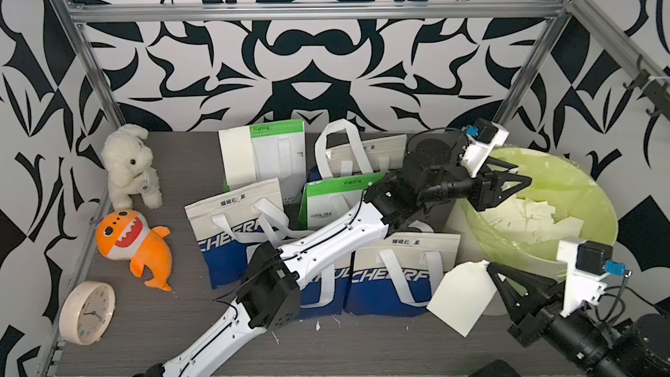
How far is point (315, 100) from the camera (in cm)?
120.3
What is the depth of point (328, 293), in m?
0.743
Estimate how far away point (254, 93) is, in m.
1.174
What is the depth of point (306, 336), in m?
0.854
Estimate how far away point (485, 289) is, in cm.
57.0
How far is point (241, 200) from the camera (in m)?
0.792
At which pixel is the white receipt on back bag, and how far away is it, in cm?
(236, 144), 90.1 cm
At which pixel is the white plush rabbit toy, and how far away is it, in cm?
(126, 158), 92.5 cm
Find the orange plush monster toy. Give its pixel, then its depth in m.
(122, 235), 0.904 m
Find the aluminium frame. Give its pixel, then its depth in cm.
(570, 6), 92.6 cm
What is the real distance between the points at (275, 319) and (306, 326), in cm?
29.8
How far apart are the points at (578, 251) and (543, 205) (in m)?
0.428
